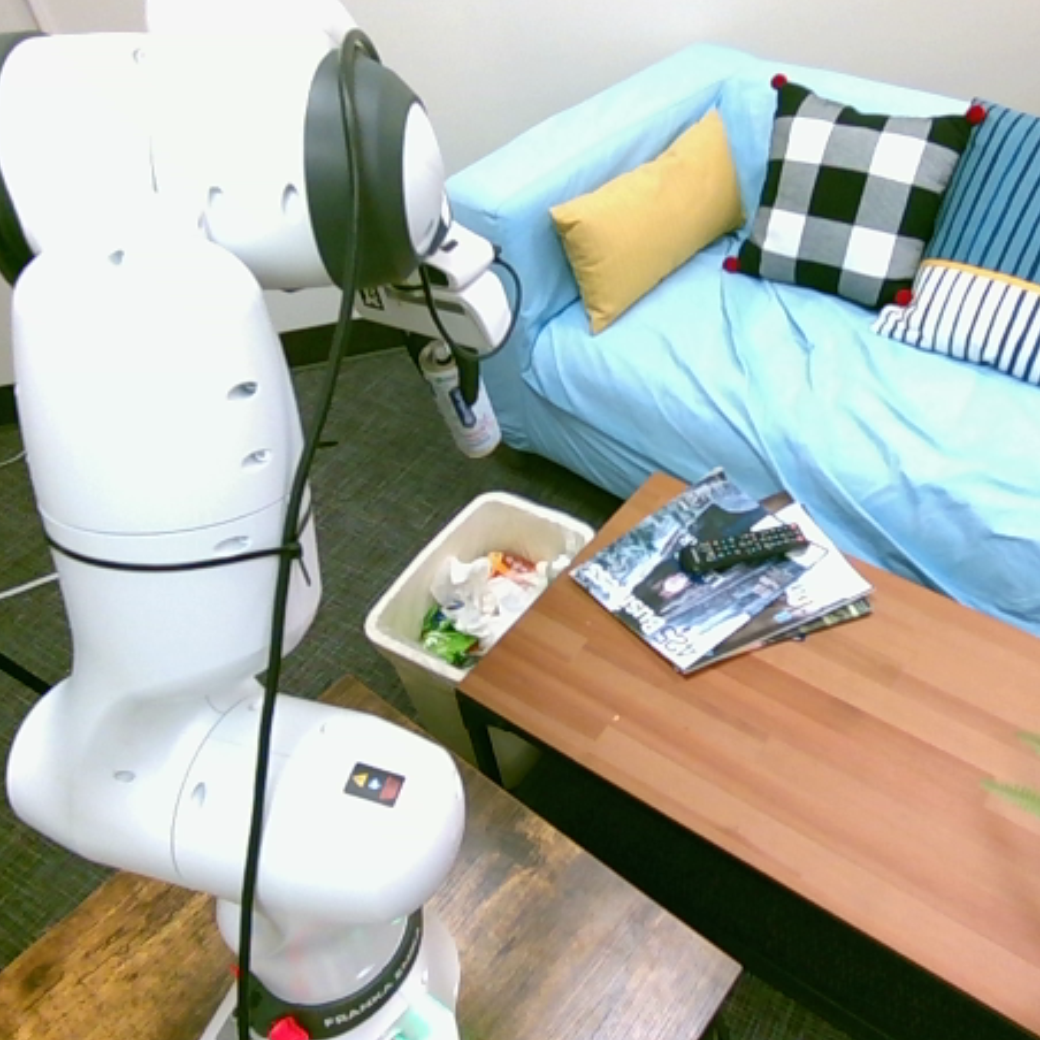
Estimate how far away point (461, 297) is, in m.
0.900
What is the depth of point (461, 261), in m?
0.888
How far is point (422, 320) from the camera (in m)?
0.971
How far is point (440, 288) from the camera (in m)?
0.897
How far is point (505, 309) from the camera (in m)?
0.935
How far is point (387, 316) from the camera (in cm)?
99.8
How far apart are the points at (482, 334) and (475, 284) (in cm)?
5.3
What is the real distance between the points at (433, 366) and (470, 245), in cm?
18.5
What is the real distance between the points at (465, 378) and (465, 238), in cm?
16.6
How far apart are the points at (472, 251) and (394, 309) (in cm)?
13.7
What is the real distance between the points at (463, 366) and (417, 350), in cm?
6.5
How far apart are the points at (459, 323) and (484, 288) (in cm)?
5.3
